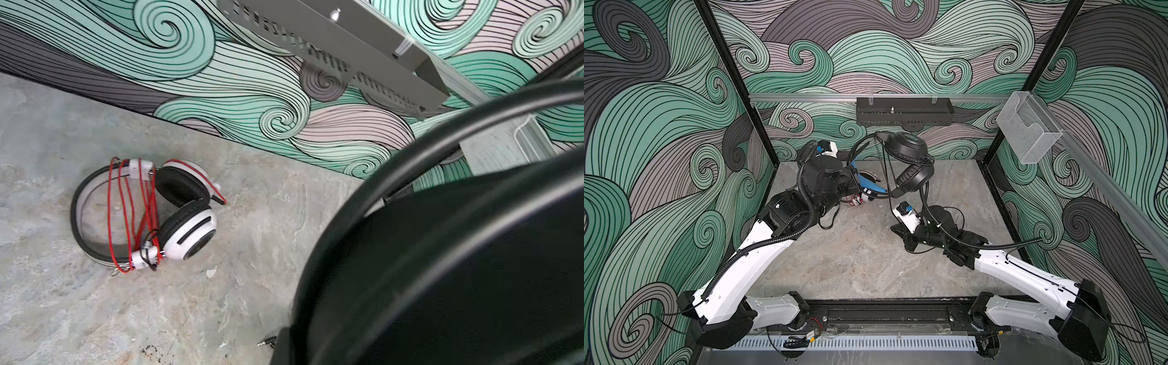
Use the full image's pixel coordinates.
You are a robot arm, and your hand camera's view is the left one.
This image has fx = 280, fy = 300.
Is the table at x=13, y=313 more in the foreground than pixel x=169, y=134?
A. No
B. Yes
Answer:
B. Yes
What is the distance between the camera and pixel x=12, y=214?
A. 0.259 m
B. 0.162 m
C. 0.664 m
D. 0.415 m
Answer:
D. 0.415 m
For the log: distance between pixel x=86, y=202 and pixel x=169, y=134?
A. 0.207 m
B. 0.423 m
Answer:
A. 0.207 m
What distance separates pixel x=126, y=238 from the camera?
A. 0.984 m
B. 0.475 m
Answer:
B. 0.475 m
If you measured straight from pixel x=235, y=256 to the table at x=13, y=313 with a ruler, what would you get?
A. 0.311 m
B. 0.622 m
C. 0.156 m
D. 0.078 m
Answer:
A. 0.311 m
